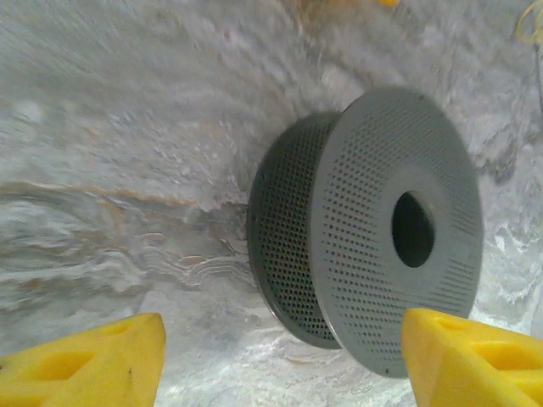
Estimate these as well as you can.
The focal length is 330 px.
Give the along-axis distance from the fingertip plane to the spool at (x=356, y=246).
9.7 cm.

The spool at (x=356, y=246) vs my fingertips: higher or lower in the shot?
The spool at (x=356, y=246) is higher in the shot.

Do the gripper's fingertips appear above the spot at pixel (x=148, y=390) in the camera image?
Yes.

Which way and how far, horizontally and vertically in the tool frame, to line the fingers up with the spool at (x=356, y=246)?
It's 4.5 cm right and 3.4 cm down in the gripper's frame.

